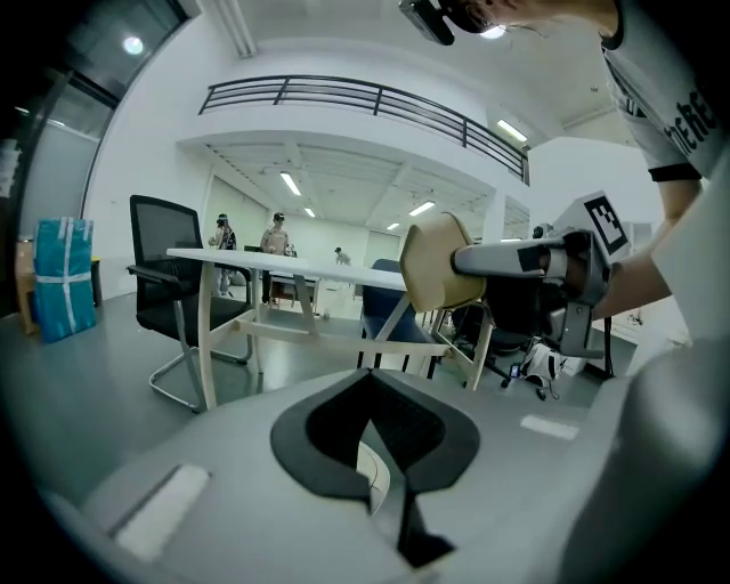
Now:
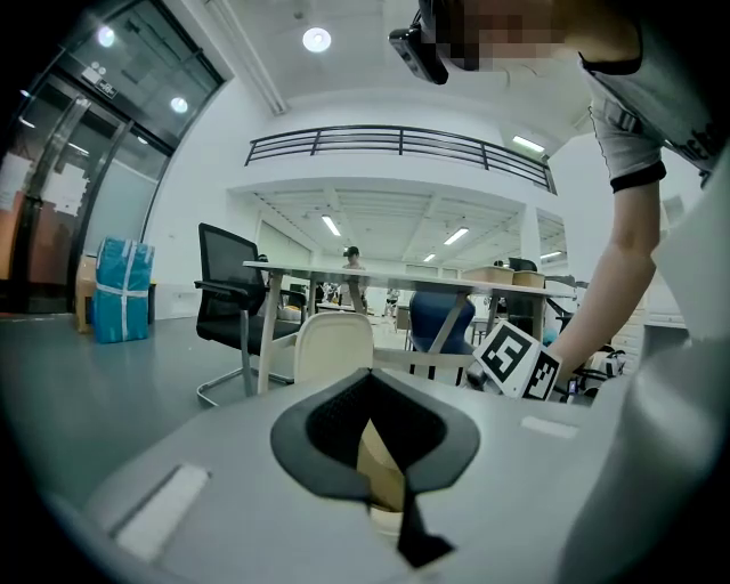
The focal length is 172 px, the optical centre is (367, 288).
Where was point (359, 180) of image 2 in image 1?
[325, 137]
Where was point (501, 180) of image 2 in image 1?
[477, 161]
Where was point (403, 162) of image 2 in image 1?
[377, 124]
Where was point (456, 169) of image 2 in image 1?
[433, 140]
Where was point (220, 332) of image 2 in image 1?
[159, 322]
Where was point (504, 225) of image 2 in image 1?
[471, 204]
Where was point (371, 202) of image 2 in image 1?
[336, 162]
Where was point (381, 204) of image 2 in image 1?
[347, 166]
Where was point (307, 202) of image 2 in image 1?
[265, 156]
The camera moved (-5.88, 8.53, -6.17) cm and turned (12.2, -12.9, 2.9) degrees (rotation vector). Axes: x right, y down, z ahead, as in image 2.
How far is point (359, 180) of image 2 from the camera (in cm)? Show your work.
In image 1: (325, 137)
Lens distortion: too large to triangulate
Depth by eye ~ 229.7 cm
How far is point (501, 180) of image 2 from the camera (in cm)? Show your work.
In image 1: (477, 161)
Lens distortion: too large to triangulate
Depth by eye ~ 203.5 cm
